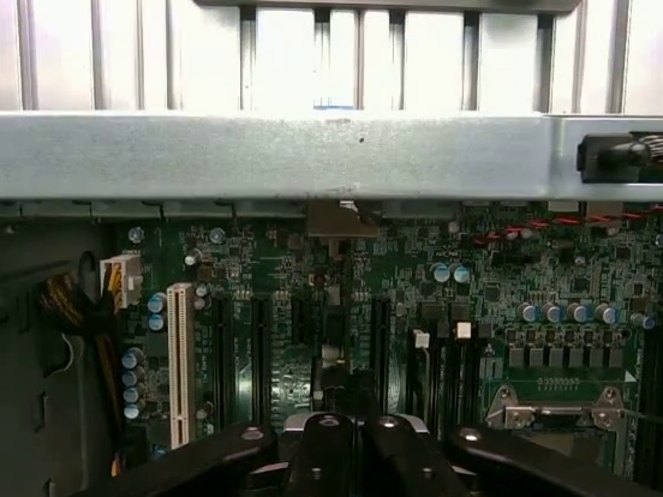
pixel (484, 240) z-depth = 22 centimeters
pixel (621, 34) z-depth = 25 centimeters
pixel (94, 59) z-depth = 24 centimeters
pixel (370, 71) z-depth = 25 centimeters
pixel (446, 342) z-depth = 23 centimeters
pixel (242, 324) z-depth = 24 centimeters
